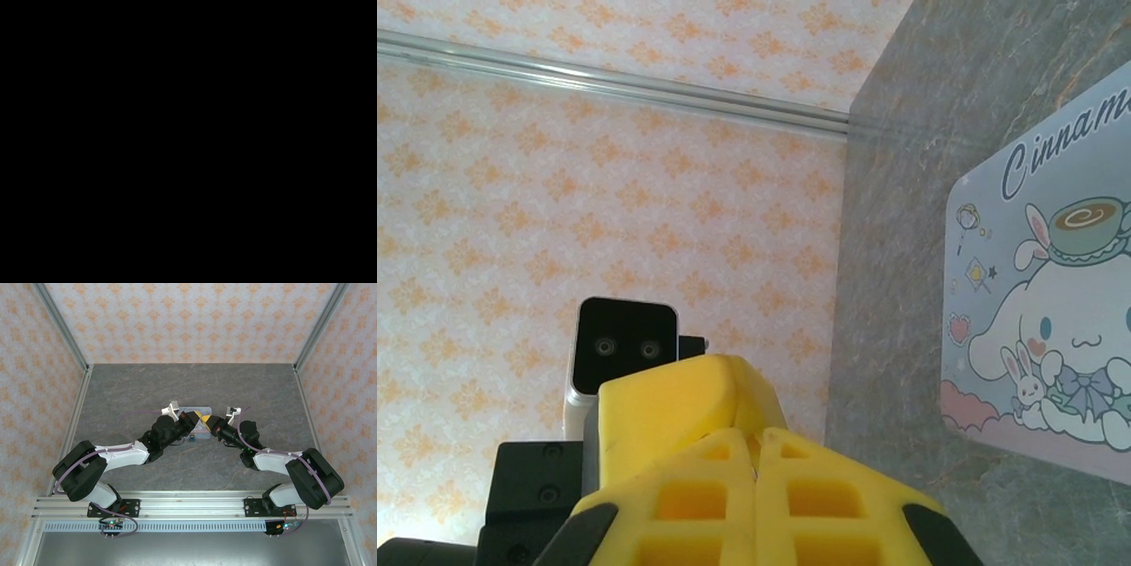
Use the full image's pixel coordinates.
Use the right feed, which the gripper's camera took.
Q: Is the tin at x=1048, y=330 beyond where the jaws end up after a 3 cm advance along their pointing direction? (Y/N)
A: Y
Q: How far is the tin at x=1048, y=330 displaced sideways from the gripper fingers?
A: Roughly 10.4 cm to the right for the tin at x=1048, y=330.
